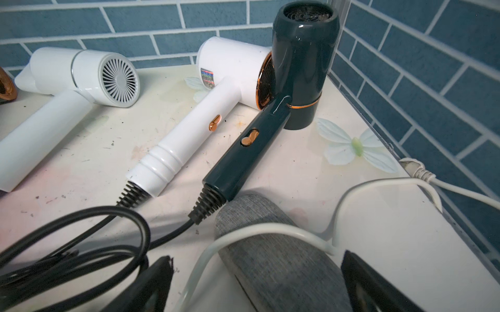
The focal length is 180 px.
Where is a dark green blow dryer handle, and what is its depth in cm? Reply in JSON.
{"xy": [231, 170], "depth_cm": 15.1}
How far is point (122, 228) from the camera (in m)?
0.163
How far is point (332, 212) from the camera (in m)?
0.174
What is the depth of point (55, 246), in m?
0.155
